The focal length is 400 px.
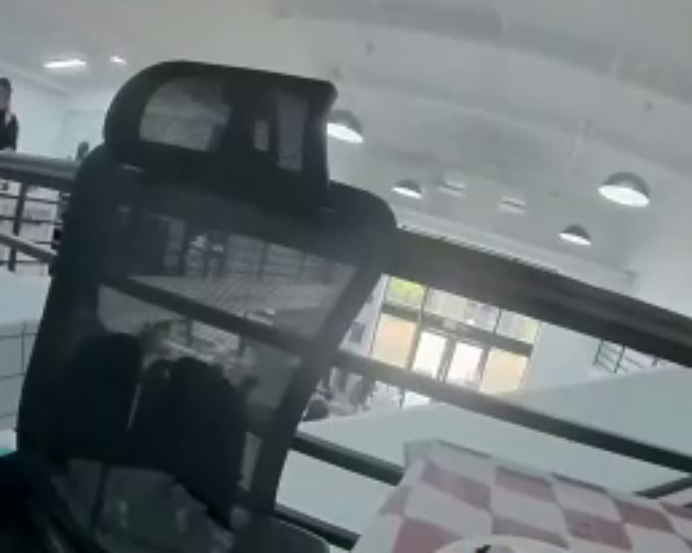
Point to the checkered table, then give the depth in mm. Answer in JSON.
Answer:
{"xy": [543, 508], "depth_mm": 393}

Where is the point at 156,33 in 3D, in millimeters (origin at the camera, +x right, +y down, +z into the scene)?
(-1921, -2371, 3876)

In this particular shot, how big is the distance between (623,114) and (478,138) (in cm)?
193.4

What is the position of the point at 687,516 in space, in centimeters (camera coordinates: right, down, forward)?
(49.0, 34.7, 38.6)

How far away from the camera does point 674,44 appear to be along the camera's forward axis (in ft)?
8.975

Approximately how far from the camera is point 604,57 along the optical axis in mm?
3343

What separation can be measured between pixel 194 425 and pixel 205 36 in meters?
4.844

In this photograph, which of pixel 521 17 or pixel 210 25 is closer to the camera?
pixel 521 17

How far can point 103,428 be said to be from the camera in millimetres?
554

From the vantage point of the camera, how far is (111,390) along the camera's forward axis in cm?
56.4

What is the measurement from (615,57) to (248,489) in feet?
14.977

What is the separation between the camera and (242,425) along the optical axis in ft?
1.710

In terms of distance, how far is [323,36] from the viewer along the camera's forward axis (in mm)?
4902

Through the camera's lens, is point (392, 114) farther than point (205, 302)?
Yes

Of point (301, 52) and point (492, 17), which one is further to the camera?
point (301, 52)

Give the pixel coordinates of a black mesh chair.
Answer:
(178,374)

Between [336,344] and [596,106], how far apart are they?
4.769 m

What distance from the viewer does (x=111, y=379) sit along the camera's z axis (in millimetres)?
567

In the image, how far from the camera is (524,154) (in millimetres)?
5136
